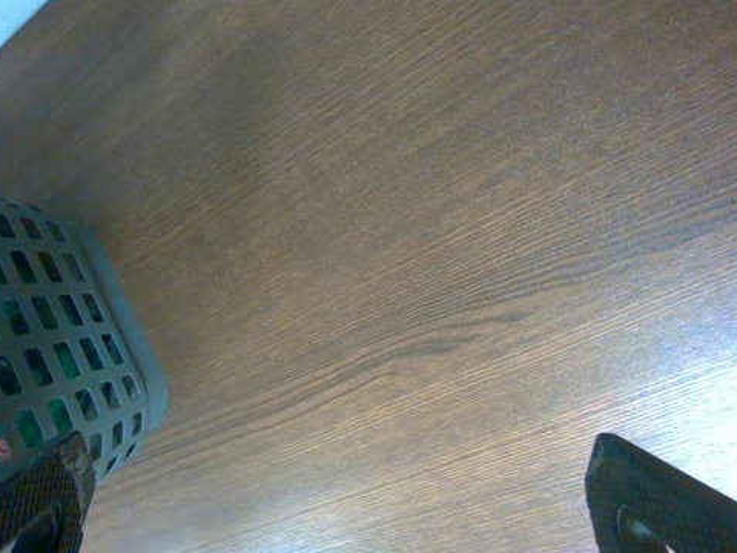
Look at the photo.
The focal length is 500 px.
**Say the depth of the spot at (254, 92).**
around 14.8 in

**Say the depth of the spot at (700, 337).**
around 12.3 in

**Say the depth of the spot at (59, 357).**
around 12.9 in

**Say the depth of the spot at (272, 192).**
around 14.9 in

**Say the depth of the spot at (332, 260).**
around 14.6 in

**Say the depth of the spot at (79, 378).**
around 13.0 in

